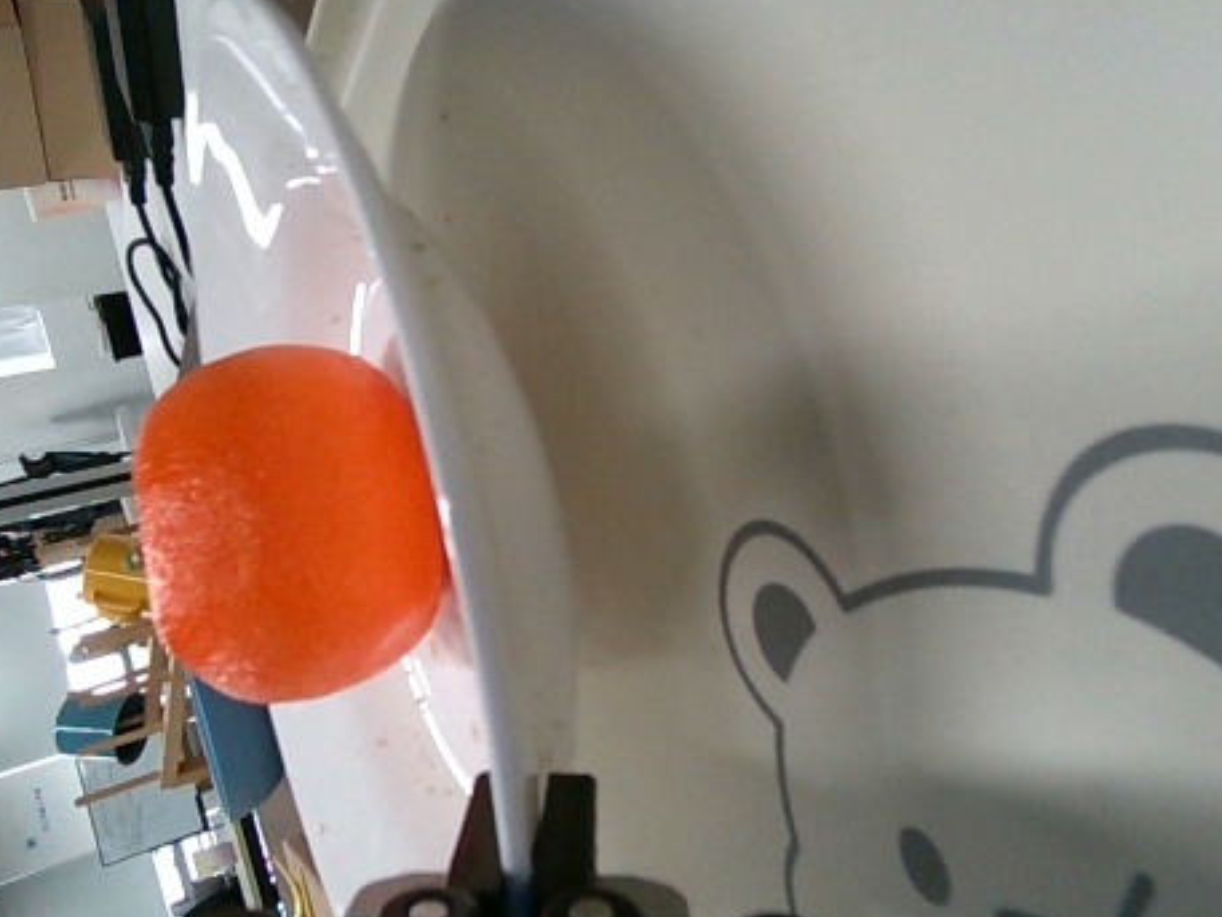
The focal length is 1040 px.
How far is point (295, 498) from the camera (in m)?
0.180
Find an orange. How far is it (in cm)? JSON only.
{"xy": [290, 525], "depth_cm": 18.0}
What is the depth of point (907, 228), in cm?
12.0
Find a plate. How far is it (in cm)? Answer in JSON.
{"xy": [308, 257], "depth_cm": 24.0}
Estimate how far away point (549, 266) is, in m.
0.205
